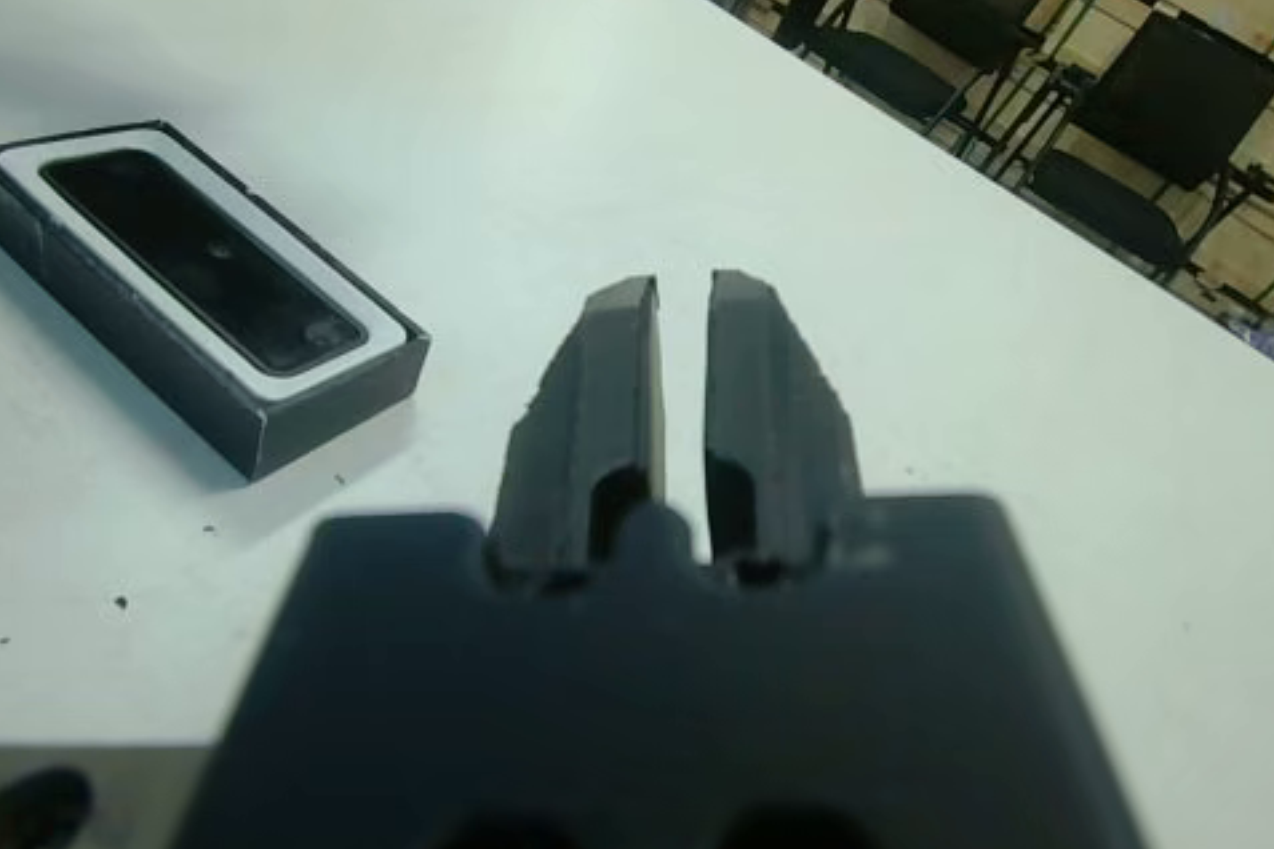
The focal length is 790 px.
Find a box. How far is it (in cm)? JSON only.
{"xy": [148, 369], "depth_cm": 17.8}
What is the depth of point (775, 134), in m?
0.495
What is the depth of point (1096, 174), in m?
2.476
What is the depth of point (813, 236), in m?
0.401
